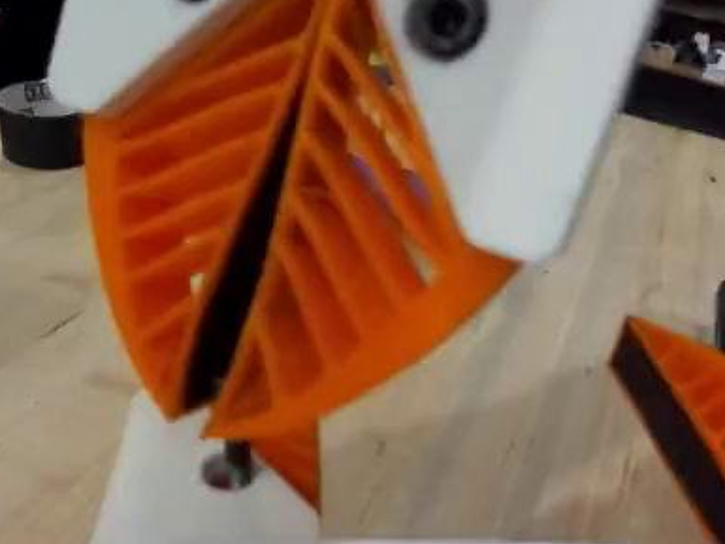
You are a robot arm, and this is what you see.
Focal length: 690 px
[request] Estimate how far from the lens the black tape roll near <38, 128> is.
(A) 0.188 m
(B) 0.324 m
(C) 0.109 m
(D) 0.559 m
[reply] D
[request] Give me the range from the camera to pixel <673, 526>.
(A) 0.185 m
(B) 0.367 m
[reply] B
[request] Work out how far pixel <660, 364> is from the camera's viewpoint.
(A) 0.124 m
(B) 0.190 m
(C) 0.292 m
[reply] B
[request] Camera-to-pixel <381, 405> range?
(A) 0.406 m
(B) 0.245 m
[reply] A
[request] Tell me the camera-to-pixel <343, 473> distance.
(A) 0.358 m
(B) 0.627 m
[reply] A
